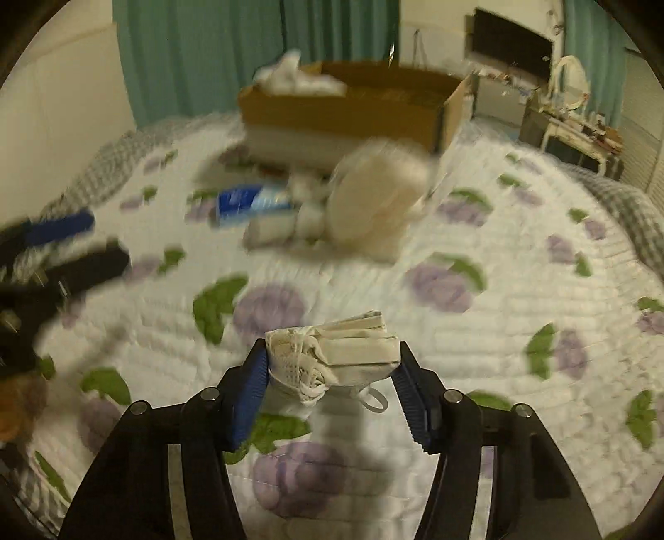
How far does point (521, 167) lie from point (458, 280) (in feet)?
0.90

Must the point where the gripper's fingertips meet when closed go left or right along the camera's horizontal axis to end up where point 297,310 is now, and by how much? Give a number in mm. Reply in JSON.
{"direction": "left", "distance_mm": 22}

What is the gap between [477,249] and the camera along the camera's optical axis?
19.3 cm

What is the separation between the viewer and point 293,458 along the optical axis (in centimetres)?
10.4

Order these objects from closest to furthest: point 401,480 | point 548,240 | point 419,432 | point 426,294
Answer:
point 419,432 < point 401,480 < point 426,294 < point 548,240

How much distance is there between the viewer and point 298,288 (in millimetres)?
168

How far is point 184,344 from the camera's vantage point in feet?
0.47

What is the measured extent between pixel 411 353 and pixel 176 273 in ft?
0.61

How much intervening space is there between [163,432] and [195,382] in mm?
81

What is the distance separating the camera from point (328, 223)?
174 mm

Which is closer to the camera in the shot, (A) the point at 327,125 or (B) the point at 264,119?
(A) the point at 327,125

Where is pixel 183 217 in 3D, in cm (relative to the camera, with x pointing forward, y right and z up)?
(25.0, -16.8, 6.9)

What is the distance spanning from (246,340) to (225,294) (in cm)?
3.9

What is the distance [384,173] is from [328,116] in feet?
0.34

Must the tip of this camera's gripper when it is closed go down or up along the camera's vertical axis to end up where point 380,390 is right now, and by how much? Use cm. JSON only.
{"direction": "down", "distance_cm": 2.4}

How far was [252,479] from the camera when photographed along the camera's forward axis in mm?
96

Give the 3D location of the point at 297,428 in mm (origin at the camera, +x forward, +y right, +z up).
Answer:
(115, -17, -77)

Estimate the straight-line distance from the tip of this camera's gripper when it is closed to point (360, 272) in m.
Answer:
0.07

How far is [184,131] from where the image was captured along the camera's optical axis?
0.42 meters

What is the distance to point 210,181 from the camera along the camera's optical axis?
0.29 m

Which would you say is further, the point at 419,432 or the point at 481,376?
the point at 481,376

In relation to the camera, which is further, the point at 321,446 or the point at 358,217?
the point at 358,217

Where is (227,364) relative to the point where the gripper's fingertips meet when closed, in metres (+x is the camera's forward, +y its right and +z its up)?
(0.009, -0.063, -0.014)

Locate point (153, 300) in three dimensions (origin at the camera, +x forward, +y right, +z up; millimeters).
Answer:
(164, -139, -17)

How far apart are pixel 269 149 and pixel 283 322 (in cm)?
20.0

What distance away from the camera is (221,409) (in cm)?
6.5

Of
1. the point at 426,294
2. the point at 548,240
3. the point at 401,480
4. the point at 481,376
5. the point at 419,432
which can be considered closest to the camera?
the point at 419,432
